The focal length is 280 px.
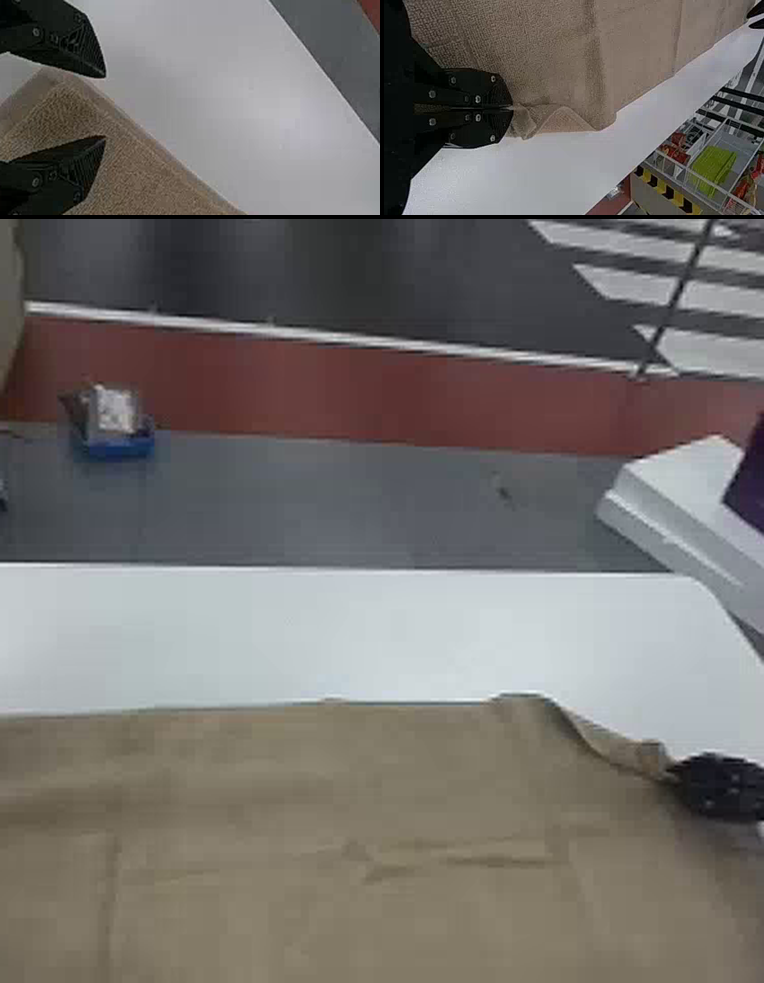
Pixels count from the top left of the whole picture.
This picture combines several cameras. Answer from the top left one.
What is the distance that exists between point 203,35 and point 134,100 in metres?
0.095

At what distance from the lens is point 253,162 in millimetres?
286

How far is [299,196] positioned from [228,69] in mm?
166

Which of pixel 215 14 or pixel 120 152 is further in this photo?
pixel 215 14

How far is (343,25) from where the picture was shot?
176.4 centimetres

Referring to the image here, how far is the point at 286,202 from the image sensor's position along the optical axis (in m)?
0.302

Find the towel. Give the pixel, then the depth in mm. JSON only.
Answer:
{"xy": [155, 205], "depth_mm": 238}

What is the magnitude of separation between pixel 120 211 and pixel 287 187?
7.17 inches

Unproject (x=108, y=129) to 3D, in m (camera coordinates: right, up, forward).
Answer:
(-0.065, -0.018, 0.226)

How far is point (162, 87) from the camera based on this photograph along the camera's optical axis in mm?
251

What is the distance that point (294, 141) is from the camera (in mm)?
313

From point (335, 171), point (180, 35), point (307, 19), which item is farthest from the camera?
point (307, 19)

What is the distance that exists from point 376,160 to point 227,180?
243 mm

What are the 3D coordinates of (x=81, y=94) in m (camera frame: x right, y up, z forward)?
(-0.083, 0.010, 0.219)

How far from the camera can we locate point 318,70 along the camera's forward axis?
1.104ft

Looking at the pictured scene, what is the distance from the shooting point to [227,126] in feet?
0.908

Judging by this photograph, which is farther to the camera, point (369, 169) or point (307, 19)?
point (307, 19)

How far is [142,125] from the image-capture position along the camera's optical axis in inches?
9.42
